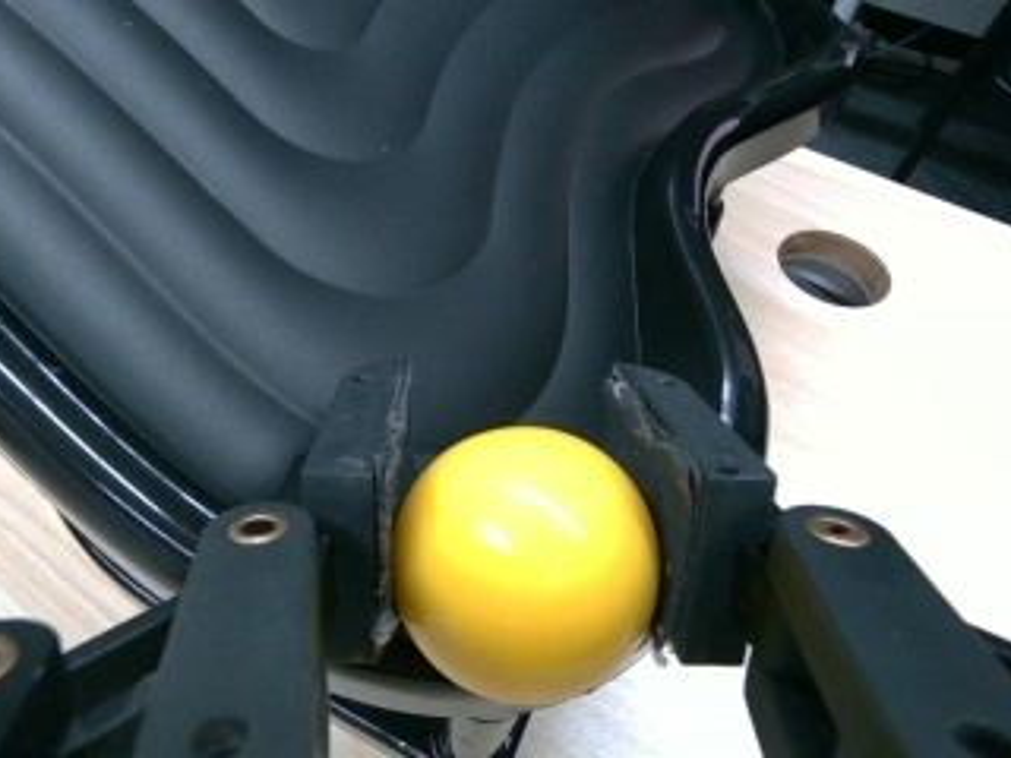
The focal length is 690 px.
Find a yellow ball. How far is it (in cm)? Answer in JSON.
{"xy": [526, 544], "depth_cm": 7.5}
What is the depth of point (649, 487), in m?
0.09
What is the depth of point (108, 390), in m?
0.11
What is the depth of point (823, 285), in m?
0.32
